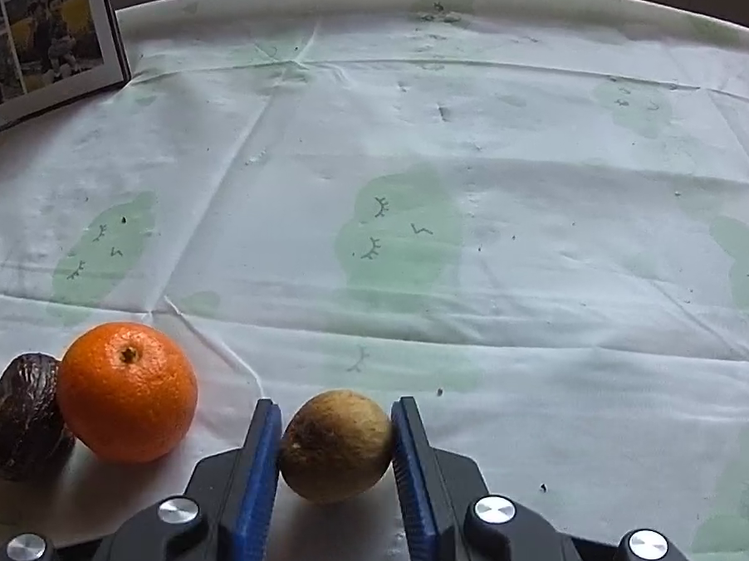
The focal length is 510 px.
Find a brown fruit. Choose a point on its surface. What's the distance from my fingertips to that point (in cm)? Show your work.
Where the fingertips would meet: at (340, 424), depth ≈ 12.9 cm
Brown fruit: at (337, 446), depth ≈ 10.6 cm
Forward = object depth - fingertip depth = 10.6 - 12.9 = -2.3 cm
Right of the fingertips ≈ -0.1 cm
Down from the fingertips ≈ -0.1 cm
Straight-line distance = √(forward² + right² + down²) = √((-2.3)² + (-0.1)² + (-0.1)²) = 2.3 cm
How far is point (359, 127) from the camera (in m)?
0.233
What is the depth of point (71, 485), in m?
0.133
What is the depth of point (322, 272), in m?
0.177
